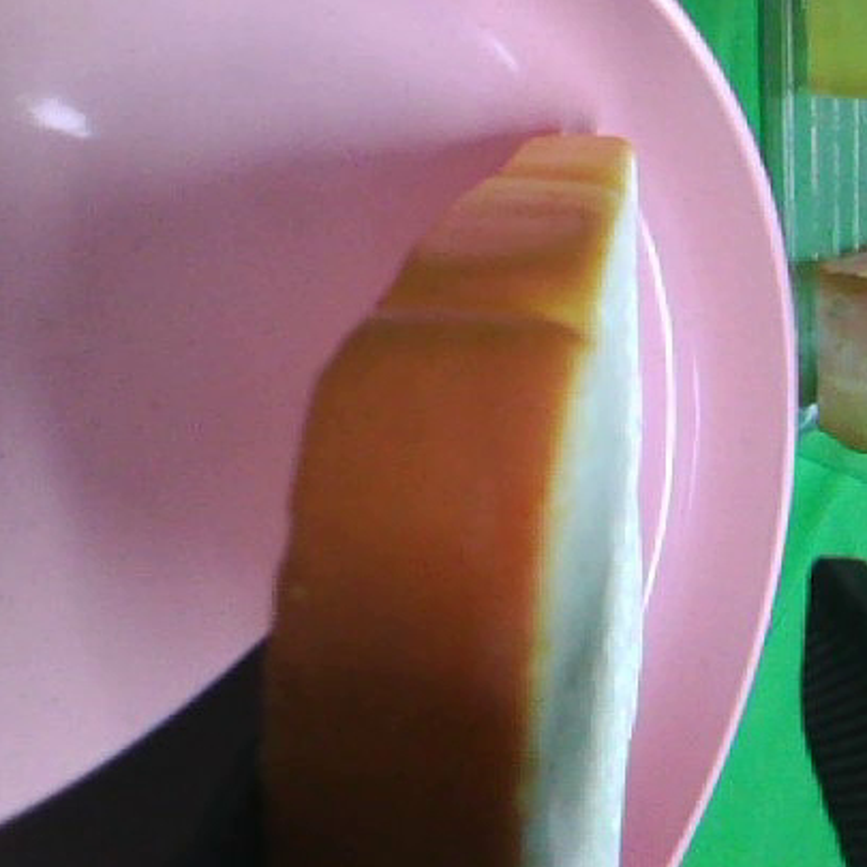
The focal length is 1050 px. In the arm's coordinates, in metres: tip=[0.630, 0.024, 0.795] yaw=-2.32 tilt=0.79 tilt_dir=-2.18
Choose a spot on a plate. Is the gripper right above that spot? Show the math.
Plate: at (200, 112)
Spot straight below the gripper: (288, 479)
Error right in the picture: about -0.011 m
Error up in the picture: about 0.056 m
Picture right, in the arm's axes = (cos(yaw), sin(yaw)) = (cos(-2.32), sin(-2.32)) = (-0.681, -0.732)
Picture up, in the arm's axes = (-sin(yaw), cos(yaw)) = (0.732, -0.681)
Move = error right * picture right + error up * picture up = -0.011 * (-0.681, -0.732) + 0.056 * (0.732, -0.681) = (0.048, -0.030) m
New position = tip + move = (0.630, 0.024) + (0.048, -0.030) = (0.678, -0.006) m
Distance to move = sqrt(0.048^2 + (-0.030)^2) = 0.057 m
Lined up (within 0.02 m)? 0.057 >= 0.02, so no
